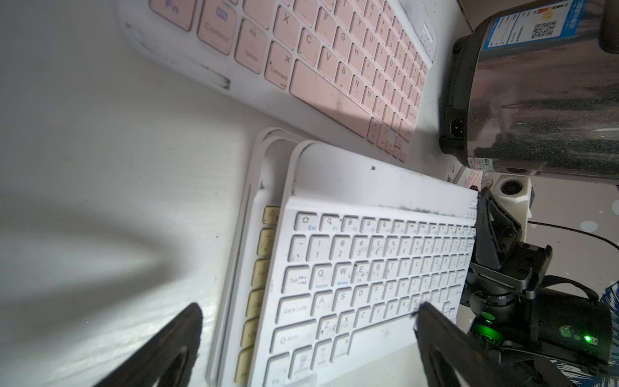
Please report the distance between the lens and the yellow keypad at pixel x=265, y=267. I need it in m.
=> 0.121
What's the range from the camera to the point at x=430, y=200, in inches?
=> 7.0
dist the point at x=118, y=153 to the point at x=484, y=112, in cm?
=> 32.0
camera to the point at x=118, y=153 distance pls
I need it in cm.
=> 7.9
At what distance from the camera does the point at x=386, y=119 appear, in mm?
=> 190
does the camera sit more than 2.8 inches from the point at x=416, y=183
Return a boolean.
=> true
